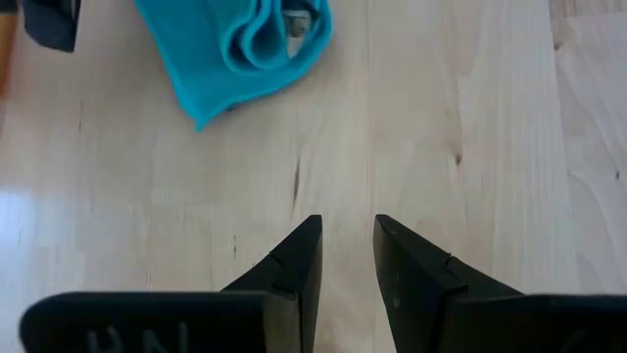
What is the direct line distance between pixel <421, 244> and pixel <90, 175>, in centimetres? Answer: 23.4 centimetres
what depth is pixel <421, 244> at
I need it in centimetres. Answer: 8.2 centimetres
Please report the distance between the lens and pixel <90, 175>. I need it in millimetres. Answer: 222 millimetres
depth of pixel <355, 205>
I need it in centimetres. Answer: 18.1 centimetres
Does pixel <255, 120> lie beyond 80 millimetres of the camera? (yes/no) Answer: yes
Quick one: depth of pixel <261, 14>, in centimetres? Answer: 16.1 centimetres
